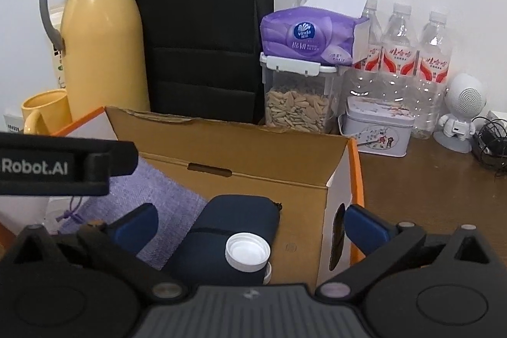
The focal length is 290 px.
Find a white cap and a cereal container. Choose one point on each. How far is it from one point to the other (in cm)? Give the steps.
White cap: at (248, 252), depth ≈ 17.8 cm
Cereal container: at (301, 90), depth ≈ 39.5 cm
Difference in the image plane ≈ 15.9 cm
Depth difference = 39.5 − 17.8 = 21.7 cm
Straight-line distance = √(difference in the image plane² + depth difference²) = √(15.9² + 21.7²) = 26.9 cm
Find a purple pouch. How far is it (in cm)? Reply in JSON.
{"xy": [301, 33], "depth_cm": 35.4}
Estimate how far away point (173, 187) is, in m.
0.27
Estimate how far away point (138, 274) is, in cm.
6.1
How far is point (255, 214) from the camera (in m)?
0.23
